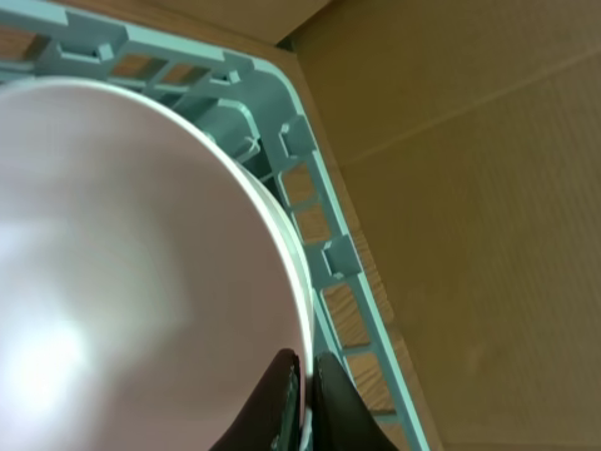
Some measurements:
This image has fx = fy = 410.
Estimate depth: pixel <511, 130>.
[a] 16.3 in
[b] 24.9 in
a
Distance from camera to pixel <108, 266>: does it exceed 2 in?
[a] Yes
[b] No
a
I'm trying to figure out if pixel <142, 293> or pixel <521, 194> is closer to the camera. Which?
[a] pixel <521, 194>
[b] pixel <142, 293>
b
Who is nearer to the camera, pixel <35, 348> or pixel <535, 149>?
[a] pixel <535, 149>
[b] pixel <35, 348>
b
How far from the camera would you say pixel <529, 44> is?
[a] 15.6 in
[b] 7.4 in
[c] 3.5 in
a
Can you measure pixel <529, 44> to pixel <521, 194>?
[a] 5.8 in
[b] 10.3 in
a
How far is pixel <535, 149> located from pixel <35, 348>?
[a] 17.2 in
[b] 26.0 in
a
